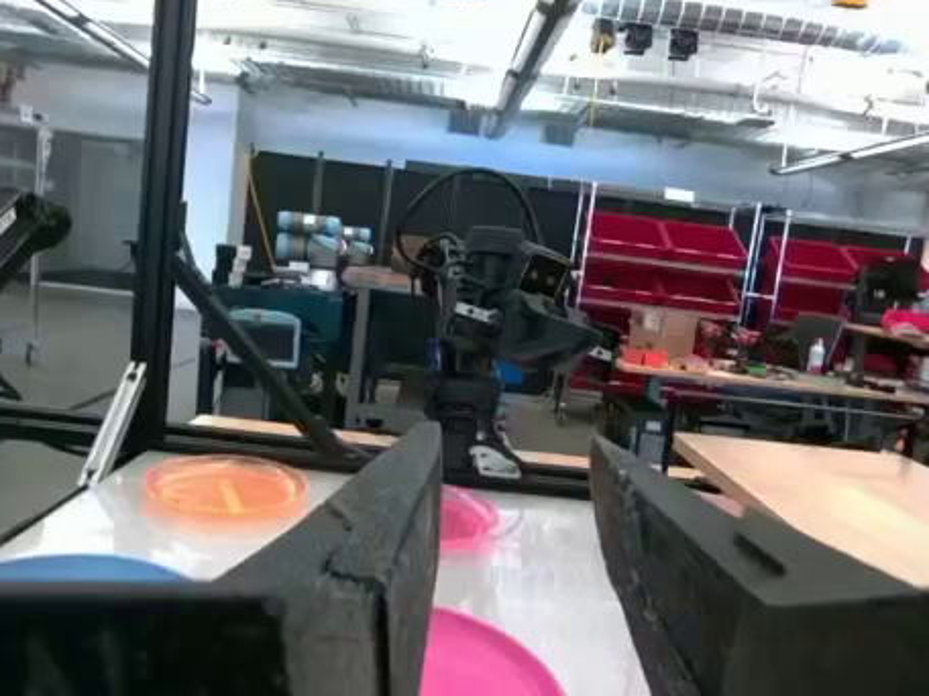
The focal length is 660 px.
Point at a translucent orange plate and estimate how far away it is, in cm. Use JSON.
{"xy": [221, 489], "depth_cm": 62.9}
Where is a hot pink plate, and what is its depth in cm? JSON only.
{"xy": [477, 664], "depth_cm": 40.4}
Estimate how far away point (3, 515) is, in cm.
222.1
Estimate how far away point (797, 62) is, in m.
4.249
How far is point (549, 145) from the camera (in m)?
4.785
